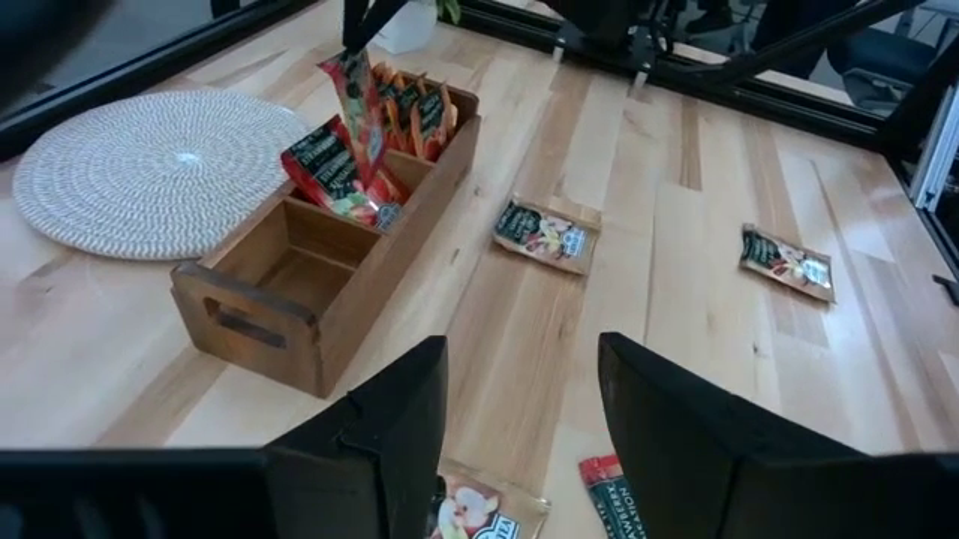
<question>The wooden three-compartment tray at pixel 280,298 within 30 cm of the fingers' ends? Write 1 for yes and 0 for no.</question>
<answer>1</answer>
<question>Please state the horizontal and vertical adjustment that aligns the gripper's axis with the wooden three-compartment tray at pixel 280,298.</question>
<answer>left: 10.1 cm / down: 3.0 cm</answer>
